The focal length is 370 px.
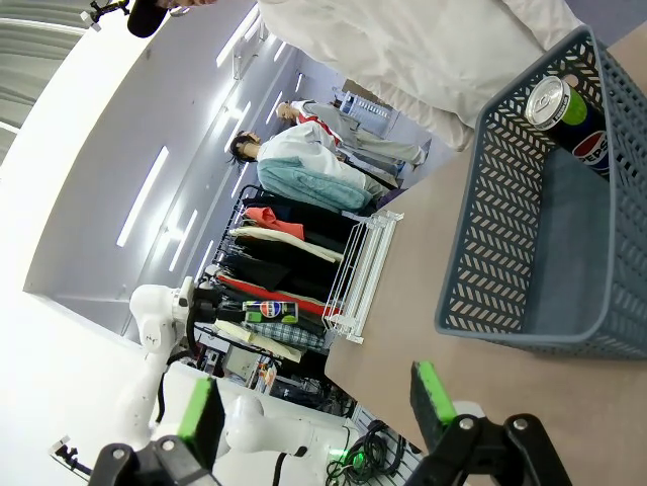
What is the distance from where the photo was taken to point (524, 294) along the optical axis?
43.9 centimetres

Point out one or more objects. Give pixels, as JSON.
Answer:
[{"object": "basket", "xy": [505, 244]}]

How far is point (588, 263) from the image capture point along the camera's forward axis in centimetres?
35.3
